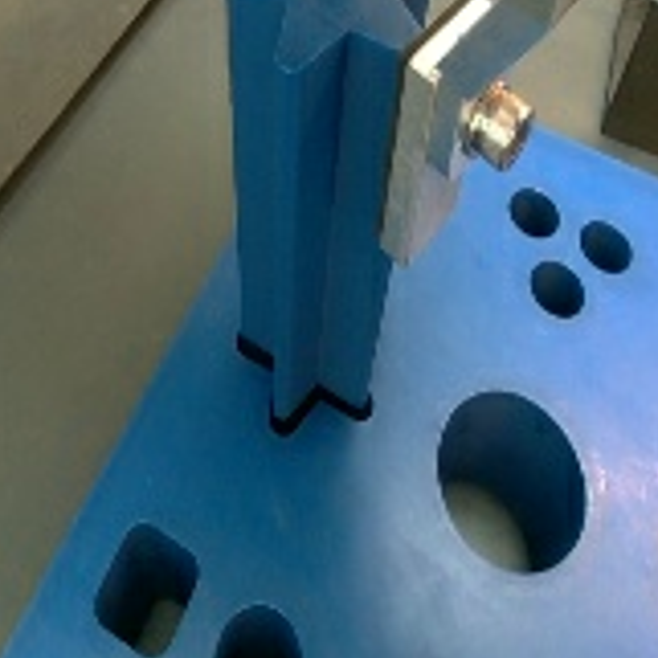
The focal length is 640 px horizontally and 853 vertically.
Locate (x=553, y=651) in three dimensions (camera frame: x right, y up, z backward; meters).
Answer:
(0.058, -0.062, -0.172)

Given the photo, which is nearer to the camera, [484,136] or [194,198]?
[484,136]

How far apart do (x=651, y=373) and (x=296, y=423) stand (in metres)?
0.116

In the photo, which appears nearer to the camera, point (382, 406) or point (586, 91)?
point (382, 406)

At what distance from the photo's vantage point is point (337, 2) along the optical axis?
0.119 meters

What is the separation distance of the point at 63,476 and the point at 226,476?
0.084 m

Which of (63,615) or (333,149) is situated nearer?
(333,149)

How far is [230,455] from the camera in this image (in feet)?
0.621

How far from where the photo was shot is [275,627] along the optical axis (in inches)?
7.06

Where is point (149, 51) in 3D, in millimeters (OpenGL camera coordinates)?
(-101, 117, -347)

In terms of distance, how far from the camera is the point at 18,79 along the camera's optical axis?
29.2cm

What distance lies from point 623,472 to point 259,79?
14.0 cm

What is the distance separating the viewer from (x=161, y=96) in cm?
33.0

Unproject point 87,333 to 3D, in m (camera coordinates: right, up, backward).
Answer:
(-0.101, -0.001, -0.262)

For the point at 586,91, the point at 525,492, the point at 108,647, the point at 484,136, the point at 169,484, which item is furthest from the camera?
the point at 586,91

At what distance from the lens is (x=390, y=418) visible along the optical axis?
0.650ft

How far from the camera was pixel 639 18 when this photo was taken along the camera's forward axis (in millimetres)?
309

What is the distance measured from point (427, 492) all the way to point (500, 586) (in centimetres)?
2.7

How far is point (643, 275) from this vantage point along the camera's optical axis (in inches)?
9.06

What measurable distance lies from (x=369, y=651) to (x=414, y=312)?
3.28 inches

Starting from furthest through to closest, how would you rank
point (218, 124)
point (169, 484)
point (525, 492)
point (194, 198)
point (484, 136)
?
point (218, 124), point (194, 198), point (525, 492), point (169, 484), point (484, 136)

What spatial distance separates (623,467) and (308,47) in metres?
0.142

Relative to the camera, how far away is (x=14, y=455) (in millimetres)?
236
